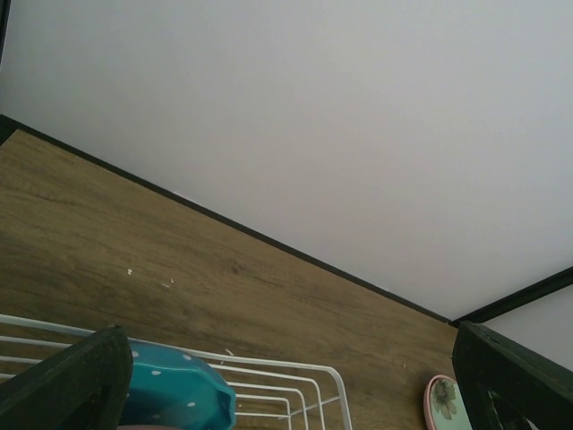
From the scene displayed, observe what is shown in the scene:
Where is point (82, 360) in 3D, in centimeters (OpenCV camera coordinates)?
(-4.4, 3.1, 7.4)

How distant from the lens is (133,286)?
478 mm

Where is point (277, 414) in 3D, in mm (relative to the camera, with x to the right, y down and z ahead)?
(-18, 282, 501)

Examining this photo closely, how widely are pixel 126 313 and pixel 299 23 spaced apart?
0.436 metres

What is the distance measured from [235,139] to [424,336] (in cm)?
66.7

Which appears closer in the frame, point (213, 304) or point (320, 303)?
point (213, 304)

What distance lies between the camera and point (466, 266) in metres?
0.850

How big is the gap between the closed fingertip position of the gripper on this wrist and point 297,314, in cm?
56.3

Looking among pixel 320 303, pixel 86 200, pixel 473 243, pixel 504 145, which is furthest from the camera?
pixel 473 243

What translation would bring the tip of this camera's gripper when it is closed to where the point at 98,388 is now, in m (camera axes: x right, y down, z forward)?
(-0.045, 0.005, -0.015)

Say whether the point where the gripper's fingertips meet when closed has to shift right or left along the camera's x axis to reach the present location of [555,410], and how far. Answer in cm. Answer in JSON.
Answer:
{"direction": "right", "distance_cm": 4.5}

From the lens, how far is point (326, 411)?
555 millimetres

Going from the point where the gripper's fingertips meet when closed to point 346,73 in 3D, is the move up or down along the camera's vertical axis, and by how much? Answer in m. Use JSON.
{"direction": "up", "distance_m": 0.242}

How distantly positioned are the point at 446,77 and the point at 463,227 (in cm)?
35.6

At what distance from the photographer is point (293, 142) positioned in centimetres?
57.8

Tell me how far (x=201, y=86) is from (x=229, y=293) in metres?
0.322

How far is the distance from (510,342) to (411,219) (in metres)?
0.673

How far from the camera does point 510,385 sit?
71 mm

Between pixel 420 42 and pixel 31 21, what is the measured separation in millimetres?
503

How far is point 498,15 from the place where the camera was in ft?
1.486

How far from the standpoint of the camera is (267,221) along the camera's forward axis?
70.7 centimetres

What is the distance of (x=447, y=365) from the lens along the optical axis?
2.792 ft

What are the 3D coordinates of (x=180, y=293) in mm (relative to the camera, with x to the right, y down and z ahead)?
(-162, 111, 516)

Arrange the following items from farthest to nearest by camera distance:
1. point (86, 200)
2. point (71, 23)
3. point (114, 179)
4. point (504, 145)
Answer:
point (504, 145) > point (114, 179) > point (86, 200) > point (71, 23)

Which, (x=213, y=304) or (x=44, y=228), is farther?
(x=213, y=304)

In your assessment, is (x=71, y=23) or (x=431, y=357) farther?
(x=431, y=357)

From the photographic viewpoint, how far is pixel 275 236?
73.9cm
